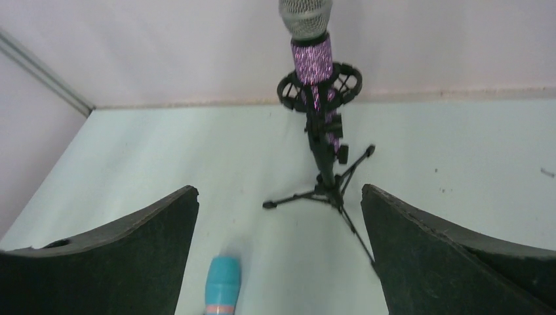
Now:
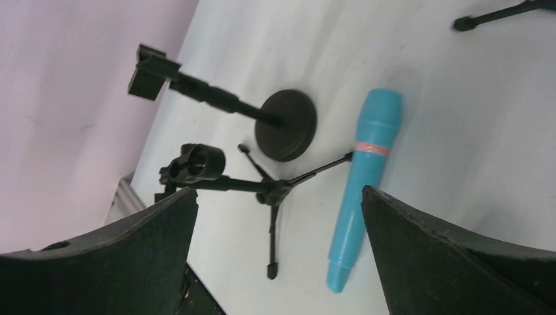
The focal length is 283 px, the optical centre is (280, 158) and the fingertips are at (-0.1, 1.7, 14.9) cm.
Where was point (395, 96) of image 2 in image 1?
[232, 261]
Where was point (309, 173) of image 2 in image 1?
out of view
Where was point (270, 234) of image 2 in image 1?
out of view
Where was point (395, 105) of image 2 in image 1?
[232, 269]
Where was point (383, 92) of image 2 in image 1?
[223, 259]
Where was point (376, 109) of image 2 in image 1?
[219, 274]
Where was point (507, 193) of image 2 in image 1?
out of view
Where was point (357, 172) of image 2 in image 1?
out of view
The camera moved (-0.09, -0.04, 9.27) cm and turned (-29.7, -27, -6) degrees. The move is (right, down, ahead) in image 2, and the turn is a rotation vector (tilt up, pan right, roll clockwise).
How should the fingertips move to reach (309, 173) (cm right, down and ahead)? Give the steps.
In image 1: out of view, so can't triangulate
Estimated depth ≈ 36.5 cm
Right of the camera = (x - centre x) · depth / focal length = (309 - 280) · 36.5 / 283 = 3.7 cm
Down from the camera = (y - centre y) · depth / focal length = (173 - 158) · 36.5 / 283 = 1.9 cm
From the fingertips = (right, down, depth) - fingertips = (3.7, 1.9, 36.5) - (-0.1, 1.7, 14.9) = (3.8, 0.2, 21.6) cm
Between the fingers? no
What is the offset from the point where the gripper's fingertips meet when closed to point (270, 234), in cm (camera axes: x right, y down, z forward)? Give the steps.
In image 1: out of view, so can't triangulate
Estimated depth ≈ 39.6 cm
Right of the camera = (x - centre x) · depth / focal length = (270 - 280) · 39.6 / 283 = -1.4 cm
Down from the camera = (y - centre y) · depth / focal length = (234 - 158) · 39.6 / 283 = 10.6 cm
From the fingertips = (right, down, depth) - fingertips = (-1.4, 10.6, 39.6) - (-0.1, 1.7, 14.9) = (-1.3, 8.9, 24.7) cm
Between the fingers? no
